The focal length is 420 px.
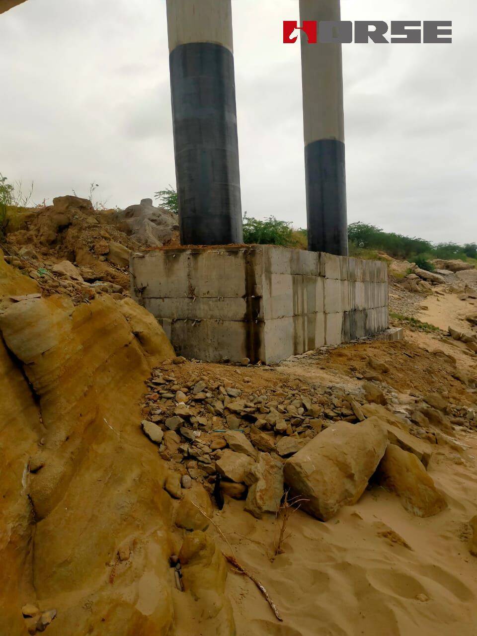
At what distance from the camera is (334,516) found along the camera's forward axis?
2.99m

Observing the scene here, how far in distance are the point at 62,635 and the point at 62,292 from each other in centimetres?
238

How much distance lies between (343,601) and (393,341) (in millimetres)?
7103

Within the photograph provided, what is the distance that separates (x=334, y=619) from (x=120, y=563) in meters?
1.16

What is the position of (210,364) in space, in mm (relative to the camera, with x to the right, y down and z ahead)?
(-339, 571, 5121)

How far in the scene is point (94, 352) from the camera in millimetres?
3262

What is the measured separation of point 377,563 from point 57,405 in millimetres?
2201

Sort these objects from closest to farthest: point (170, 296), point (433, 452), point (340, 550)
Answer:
point (340, 550), point (433, 452), point (170, 296)

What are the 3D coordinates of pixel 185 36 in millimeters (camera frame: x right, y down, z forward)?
(-786, -4151, 6137)

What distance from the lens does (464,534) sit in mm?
2928

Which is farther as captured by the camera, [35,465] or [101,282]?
[101,282]

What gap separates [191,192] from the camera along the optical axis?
6.41 metres

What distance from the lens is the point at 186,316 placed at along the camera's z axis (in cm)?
595

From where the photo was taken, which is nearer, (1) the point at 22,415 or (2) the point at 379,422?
(1) the point at 22,415

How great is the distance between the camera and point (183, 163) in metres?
6.40

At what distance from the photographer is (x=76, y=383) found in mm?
2818

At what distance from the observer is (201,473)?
313cm

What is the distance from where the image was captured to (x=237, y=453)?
3.29 meters

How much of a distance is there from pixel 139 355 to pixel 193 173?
3.47m

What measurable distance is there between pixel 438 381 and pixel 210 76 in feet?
19.0

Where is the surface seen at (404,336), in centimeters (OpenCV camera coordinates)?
(445, 49, 1116)

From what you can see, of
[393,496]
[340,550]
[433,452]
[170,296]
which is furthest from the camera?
[170,296]
